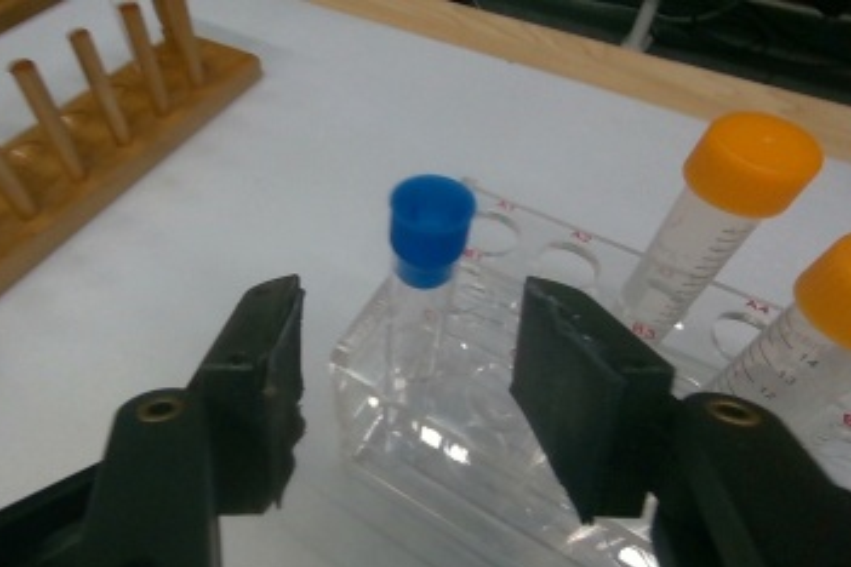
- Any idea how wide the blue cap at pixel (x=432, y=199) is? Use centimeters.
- About 1.4 centimeters.
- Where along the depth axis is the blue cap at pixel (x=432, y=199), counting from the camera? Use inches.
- About 3.9 inches.
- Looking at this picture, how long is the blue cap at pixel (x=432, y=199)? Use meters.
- About 0.022 meters.
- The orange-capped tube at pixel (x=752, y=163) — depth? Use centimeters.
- About 10.0 centimeters.
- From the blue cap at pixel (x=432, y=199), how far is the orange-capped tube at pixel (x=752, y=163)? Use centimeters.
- About 6.2 centimeters.
